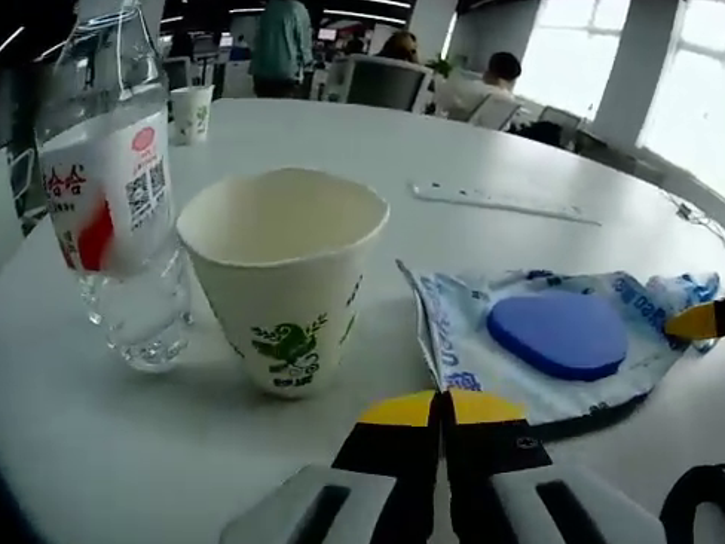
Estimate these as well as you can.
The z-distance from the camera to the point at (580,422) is 123 mm.
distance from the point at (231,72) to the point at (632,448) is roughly 5356 mm
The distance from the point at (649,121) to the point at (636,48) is 800 mm.
